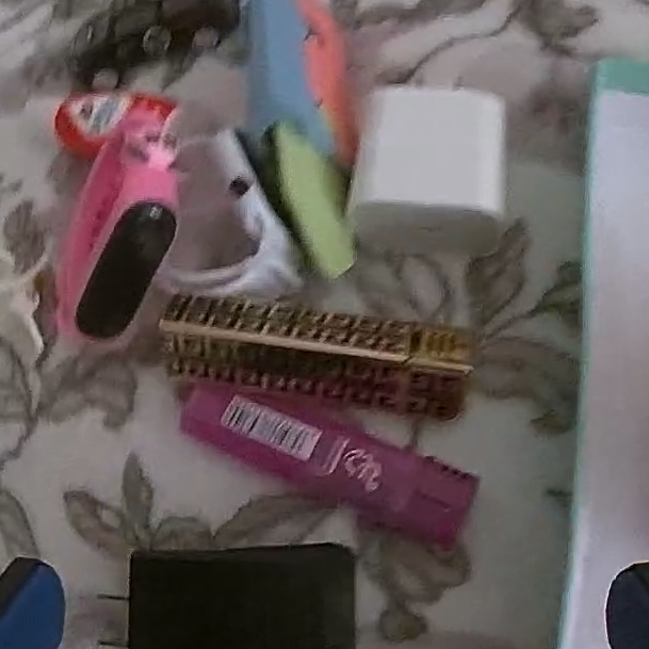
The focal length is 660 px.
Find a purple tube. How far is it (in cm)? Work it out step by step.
Location: (328, 461)
Edge pixels: (184, 389), (467, 519)
Size in the image = sqrt((467 - 184)^2 + (519 - 389)^2) = 311 px
True size: about 8.2 cm
Distance = focal length * true size / size in the image = 660 * 8.2 / 311 = 17.4 cm
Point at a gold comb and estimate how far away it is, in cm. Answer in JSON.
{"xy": [318, 355], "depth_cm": 16.1}
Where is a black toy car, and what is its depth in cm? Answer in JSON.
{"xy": [159, 20], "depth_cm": 21.6}
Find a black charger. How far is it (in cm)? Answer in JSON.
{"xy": [242, 632], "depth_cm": 13.6}
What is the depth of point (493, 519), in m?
0.162
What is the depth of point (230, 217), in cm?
17.7
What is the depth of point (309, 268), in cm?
18.7
